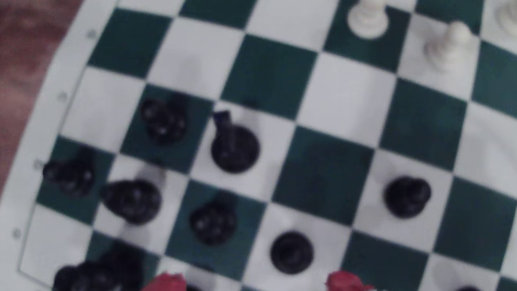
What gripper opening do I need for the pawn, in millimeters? ~16 millimeters
